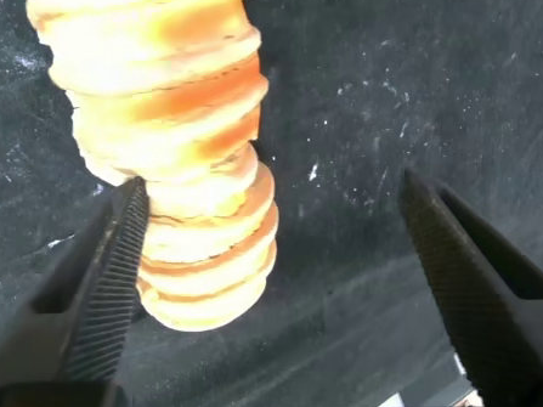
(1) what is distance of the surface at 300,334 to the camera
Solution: 246 millimeters.
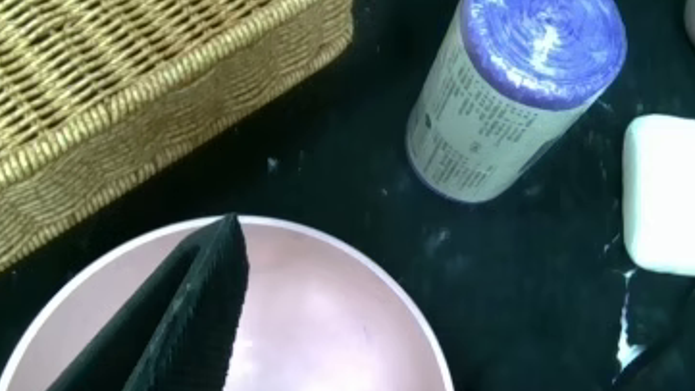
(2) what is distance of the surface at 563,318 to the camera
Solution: 301 millimeters.
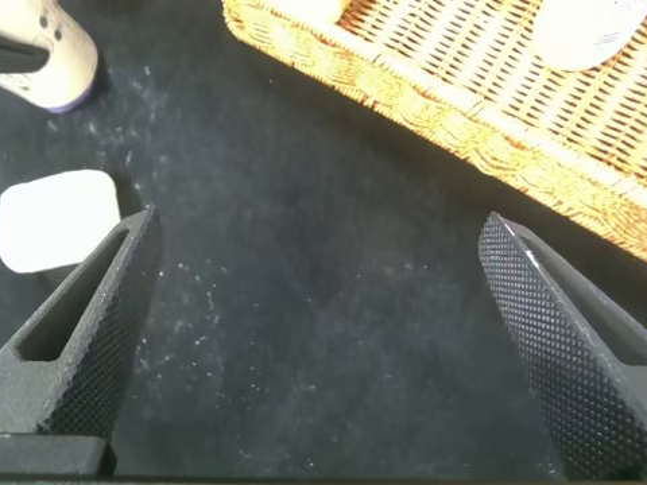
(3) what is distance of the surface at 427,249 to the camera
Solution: 283 millimeters.
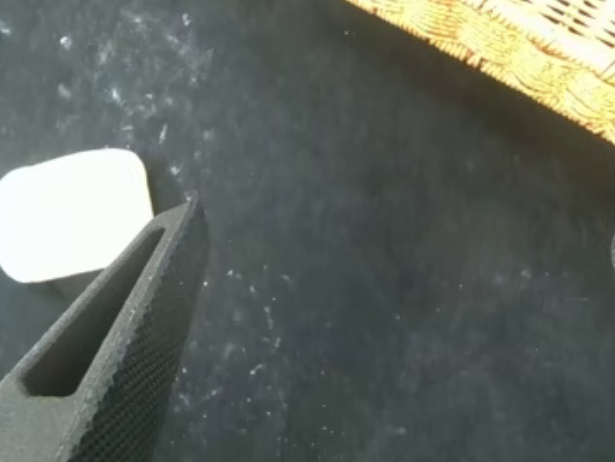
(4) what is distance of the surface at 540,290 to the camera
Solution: 260 millimeters.
